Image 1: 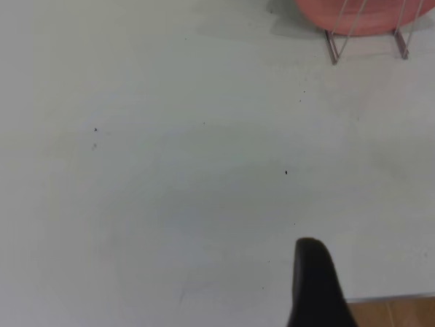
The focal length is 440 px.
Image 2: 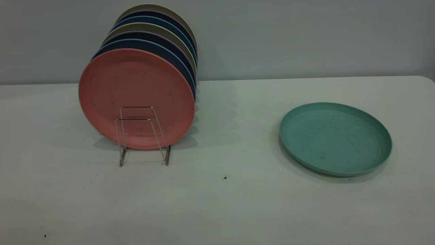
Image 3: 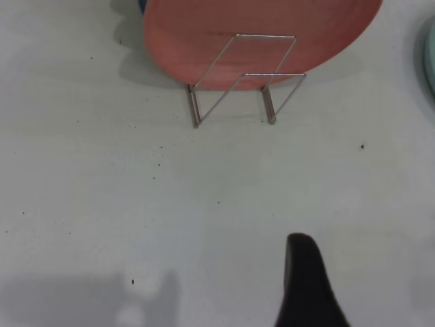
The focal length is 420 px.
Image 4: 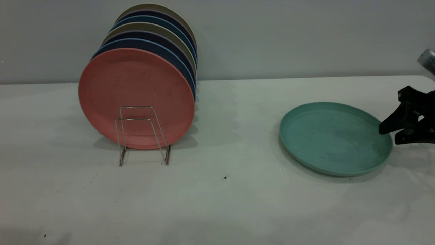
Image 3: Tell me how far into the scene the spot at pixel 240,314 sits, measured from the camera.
0.320 m or so.
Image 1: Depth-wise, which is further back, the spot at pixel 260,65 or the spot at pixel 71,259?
The spot at pixel 260,65 sits farther back.
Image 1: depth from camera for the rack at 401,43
The rack at 401,43 sits about 0.502 m away.
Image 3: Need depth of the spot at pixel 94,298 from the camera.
0.304 m or so.
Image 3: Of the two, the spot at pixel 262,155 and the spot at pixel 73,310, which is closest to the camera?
Pretty sure it's the spot at pixel 73,310.
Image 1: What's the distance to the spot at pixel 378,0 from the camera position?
0.458 m.
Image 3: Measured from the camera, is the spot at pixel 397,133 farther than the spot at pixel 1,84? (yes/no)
Yes.
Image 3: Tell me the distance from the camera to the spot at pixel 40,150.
Maybe 0.324 m.
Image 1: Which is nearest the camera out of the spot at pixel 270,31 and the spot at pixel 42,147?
The spot at pixel 42,147 is the nearer one.
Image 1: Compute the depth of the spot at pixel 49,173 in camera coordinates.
It's about 0.443 m away.
